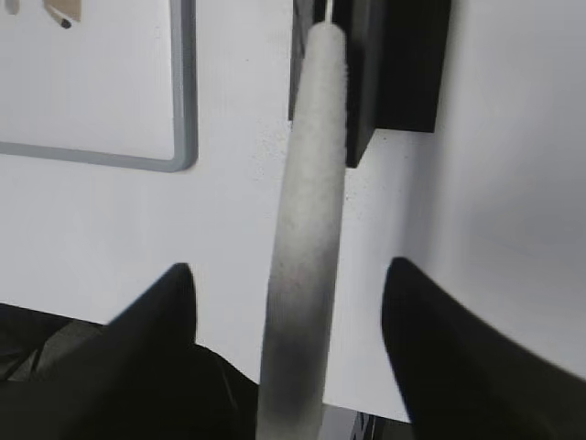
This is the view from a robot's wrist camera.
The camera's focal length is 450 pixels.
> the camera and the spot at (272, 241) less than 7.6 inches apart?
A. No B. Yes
A
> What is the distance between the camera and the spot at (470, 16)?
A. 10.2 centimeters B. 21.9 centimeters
B
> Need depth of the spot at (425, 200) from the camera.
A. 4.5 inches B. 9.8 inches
B
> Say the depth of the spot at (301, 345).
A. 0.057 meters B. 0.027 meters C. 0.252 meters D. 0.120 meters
D
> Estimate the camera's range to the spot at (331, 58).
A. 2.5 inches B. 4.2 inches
B
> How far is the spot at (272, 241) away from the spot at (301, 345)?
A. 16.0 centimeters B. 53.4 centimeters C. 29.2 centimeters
A
